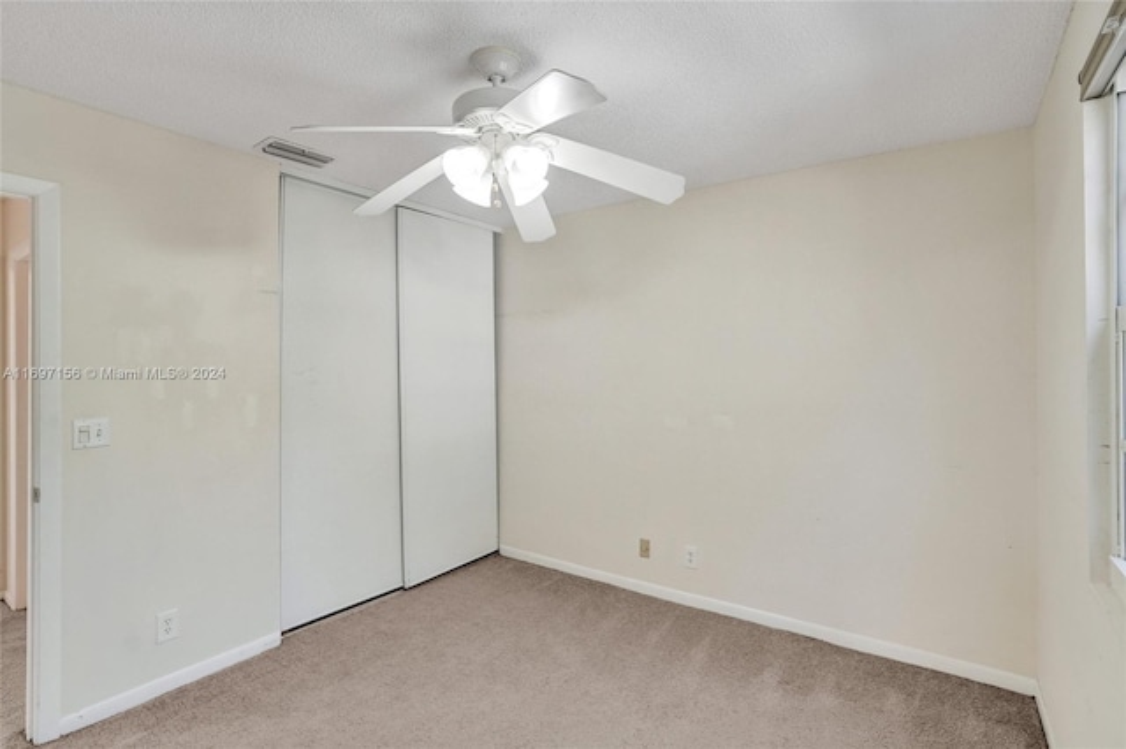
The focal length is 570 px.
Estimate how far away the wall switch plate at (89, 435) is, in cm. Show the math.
Opposite edges: (72, 433), (110, 433)
Physical size ≈ 14.1 cm
Size in the image = 110 - 72 = 38 px
Distance = focal length · physical size / size in the image = 570 · 14.1 / 38 = 211.5 cm
